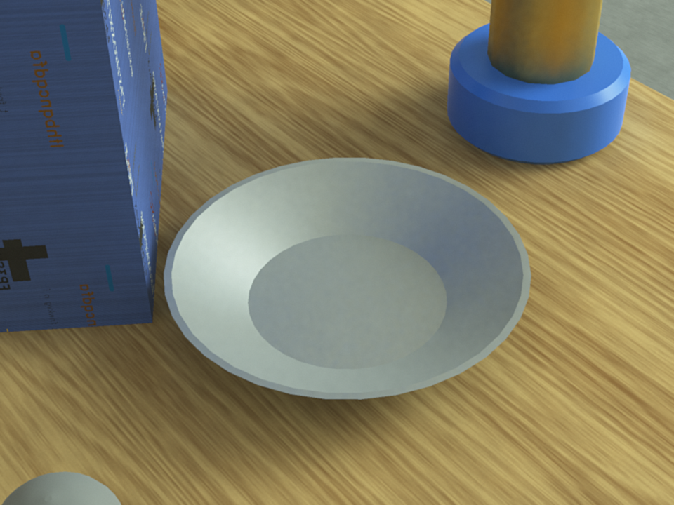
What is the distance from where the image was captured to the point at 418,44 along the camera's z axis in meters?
0.627

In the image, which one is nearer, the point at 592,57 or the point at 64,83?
the point at 64,83

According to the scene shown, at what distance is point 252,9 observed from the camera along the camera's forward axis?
0.659 meters

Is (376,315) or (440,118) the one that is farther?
(440,118)

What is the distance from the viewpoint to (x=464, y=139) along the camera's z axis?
0.558m

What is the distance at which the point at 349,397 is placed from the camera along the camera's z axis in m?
0.403

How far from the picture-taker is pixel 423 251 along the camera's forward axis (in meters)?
0.488

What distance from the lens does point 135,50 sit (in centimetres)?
46.2

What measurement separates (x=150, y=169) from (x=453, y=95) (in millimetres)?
152

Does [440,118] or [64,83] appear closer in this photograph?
[64,83]

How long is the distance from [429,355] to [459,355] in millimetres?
16

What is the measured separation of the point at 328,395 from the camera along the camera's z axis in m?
0.404

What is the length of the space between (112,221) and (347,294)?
100 mm

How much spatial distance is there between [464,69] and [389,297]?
5.22 inches

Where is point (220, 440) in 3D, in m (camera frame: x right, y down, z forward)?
(-0.042, 0.067, 0.417)

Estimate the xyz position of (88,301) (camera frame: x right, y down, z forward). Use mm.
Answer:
(-97, 19, 453)

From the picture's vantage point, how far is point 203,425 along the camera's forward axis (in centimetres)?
42.3
